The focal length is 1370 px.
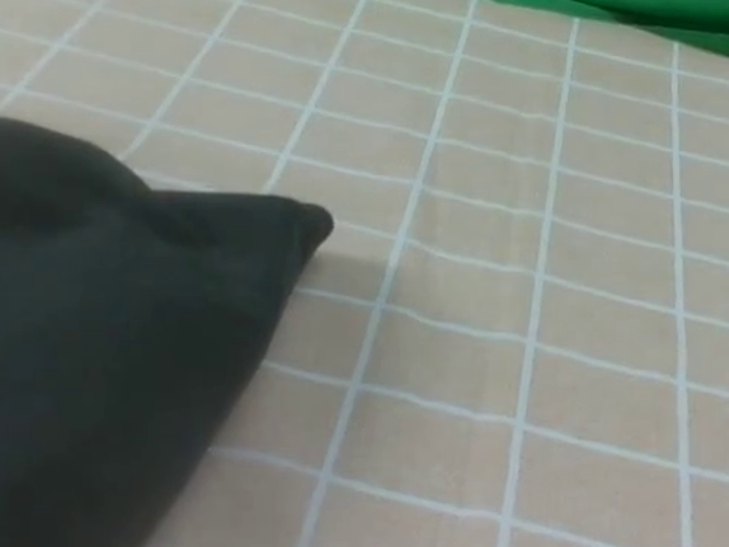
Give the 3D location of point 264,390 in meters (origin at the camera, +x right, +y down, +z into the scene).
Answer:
(-0.026, 0.031, 0.370)

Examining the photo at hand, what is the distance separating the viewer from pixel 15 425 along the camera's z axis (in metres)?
0.298

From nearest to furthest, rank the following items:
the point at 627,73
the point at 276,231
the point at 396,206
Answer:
1. the point at 276,231
2. the point at 396,206
3. the point at 627,73

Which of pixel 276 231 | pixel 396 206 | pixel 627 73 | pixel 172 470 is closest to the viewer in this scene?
pixel 172 470

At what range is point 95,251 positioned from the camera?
1.149ft

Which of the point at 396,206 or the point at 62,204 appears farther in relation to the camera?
the point at 396,206

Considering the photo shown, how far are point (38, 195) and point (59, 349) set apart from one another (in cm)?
5.5

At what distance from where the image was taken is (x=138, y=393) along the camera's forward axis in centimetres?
31.8

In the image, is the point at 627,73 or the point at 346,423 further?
the point at 627,73

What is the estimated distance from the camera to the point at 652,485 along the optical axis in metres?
0.359

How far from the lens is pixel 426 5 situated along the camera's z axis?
603 millimetres

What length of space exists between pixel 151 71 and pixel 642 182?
0.185 m

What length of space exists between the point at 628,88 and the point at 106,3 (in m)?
0.213

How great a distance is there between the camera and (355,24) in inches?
22.54

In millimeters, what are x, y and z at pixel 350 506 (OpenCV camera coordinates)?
(-3, 57, 337)

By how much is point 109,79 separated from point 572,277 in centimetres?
18.4

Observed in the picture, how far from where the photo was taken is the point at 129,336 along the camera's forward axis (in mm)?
328

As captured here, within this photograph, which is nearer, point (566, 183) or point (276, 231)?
point (276, 231)

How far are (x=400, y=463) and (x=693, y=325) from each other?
0.123 meters

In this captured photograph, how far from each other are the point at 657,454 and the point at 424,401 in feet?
0.215

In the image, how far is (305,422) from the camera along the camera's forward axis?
1.186ft

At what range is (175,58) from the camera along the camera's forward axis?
0.524 m

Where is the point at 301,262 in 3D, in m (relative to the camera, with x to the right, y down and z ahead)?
(-0.018, -0.003, 0.392)
